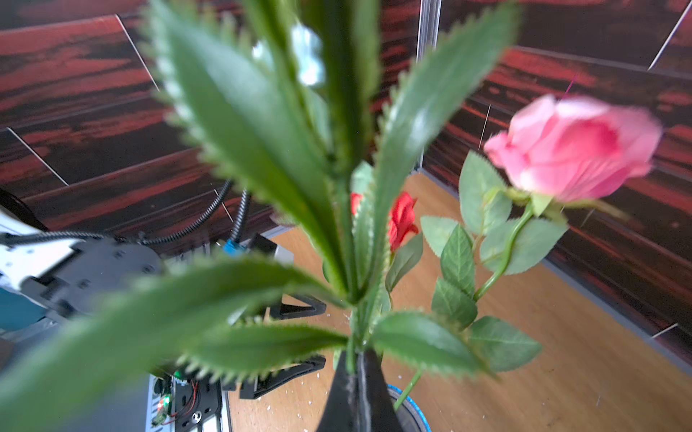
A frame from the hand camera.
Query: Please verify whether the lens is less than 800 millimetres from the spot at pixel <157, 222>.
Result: Yes.
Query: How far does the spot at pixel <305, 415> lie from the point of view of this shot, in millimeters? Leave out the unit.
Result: 411
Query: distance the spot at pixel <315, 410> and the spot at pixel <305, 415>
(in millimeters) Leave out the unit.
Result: 17
